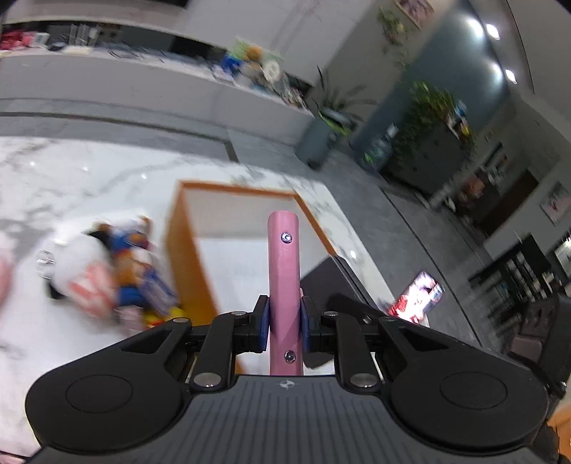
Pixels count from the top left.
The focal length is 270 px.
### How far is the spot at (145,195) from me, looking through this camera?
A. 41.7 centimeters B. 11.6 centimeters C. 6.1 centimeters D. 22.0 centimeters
A. 41.7 centimeters

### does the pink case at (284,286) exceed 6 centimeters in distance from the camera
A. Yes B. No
A. Yes

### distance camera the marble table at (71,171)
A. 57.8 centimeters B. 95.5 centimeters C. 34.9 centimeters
C. 34.9 centimeters

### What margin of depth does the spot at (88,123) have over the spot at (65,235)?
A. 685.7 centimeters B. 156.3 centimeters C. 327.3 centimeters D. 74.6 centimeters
D. 74.6 centimeters

